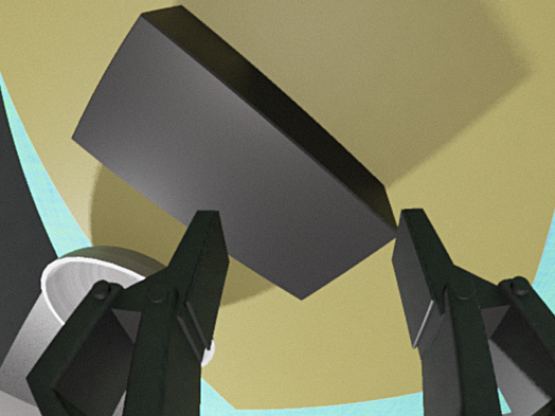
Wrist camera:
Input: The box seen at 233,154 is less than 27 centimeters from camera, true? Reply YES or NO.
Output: YES
